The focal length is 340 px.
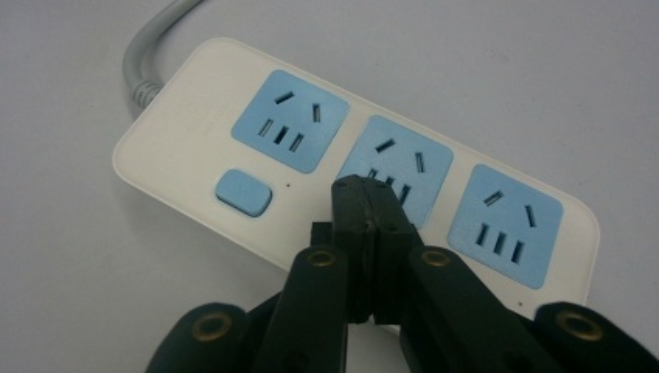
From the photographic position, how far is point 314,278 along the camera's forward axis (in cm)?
6.4

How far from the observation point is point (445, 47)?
17.6 cm

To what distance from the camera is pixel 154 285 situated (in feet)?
0.427

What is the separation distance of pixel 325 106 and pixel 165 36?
0.103 meters

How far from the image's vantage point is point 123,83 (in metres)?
0.160

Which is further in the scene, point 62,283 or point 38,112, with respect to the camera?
point 38,112

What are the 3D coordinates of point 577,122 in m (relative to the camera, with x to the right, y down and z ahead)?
(0.122, -0.032, 0.164)

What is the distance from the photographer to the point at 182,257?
0.440 feet

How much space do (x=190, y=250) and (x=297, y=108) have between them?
7.1cm

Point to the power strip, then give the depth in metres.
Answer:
(193, 117), 0.123 metres

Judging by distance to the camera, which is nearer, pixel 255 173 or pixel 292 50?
pixel 255 173

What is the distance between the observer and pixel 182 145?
11.9 cm

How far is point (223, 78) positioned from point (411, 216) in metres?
0.087

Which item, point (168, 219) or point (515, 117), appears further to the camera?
point (515, 117)

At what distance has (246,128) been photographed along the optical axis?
0.122 m

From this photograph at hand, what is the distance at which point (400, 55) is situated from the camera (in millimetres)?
172

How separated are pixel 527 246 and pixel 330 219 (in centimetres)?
6.6

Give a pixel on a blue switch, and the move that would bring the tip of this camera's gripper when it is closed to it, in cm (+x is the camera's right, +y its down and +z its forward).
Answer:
(243, 191), offset (-3.7, -0.7, 0.1)

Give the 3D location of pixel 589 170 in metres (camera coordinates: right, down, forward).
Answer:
(0.121, -0.008, 0.155)
